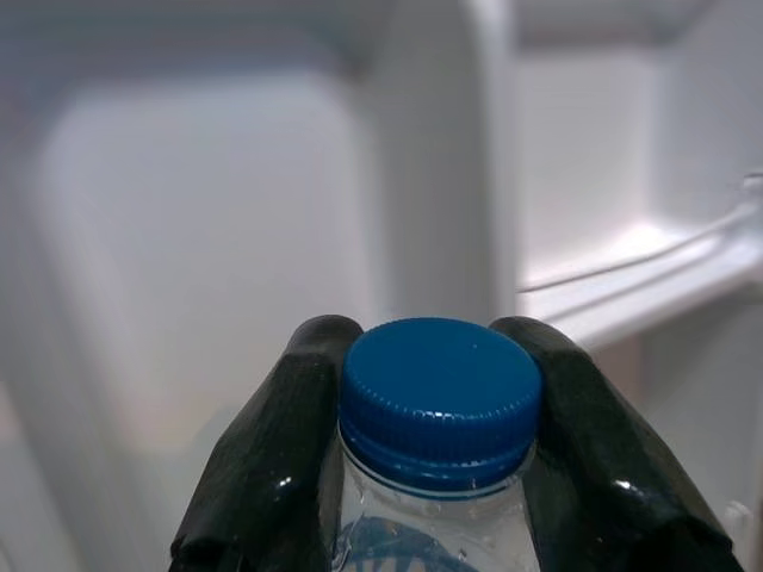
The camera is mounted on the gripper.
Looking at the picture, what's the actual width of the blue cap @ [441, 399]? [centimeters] Around 2.7cm.
